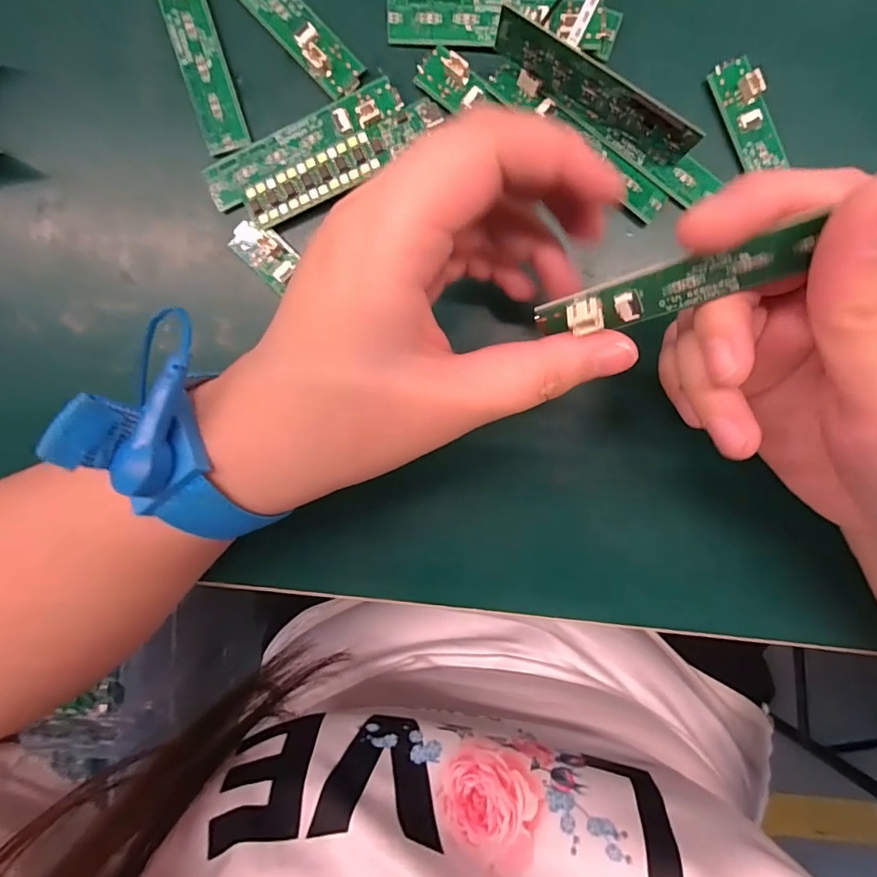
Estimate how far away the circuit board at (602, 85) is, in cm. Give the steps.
Endpoints: (497, 27), (691, 150)
Real span: about 8.7 cm
Apparent span = sqrt((691 - 497)^2 + (150 - 27)^2) = 230 px
Focal length: about 490 px
Distance from the camera = focal length * real span / apparent span = 490 * 8.7 / 230 = 18.5 cm
